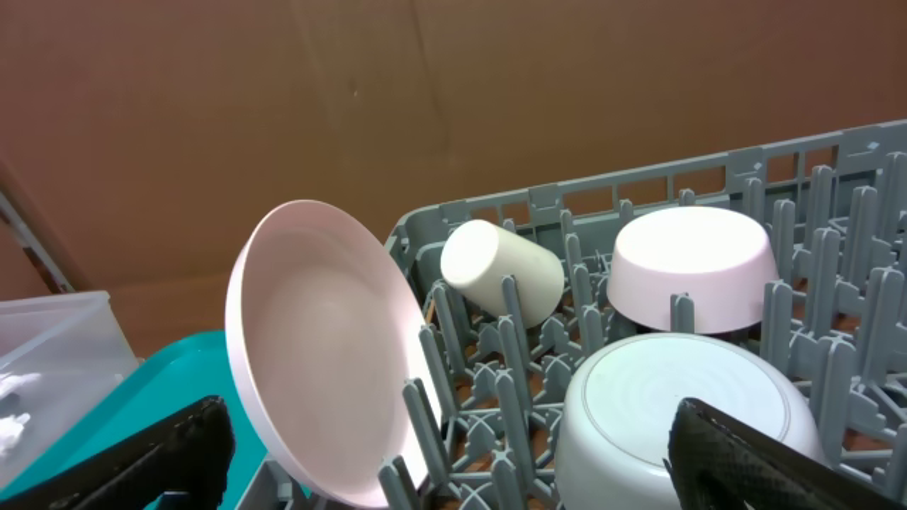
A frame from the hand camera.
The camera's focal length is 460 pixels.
[request] How far is the pink bowl @ (695, 250) in front of your fingers, counting only the gripper's forward direction (meters)? Round it.
[reply] 0.21
[request] left or right for the pink bowl @ (695, 250)
[reply] right
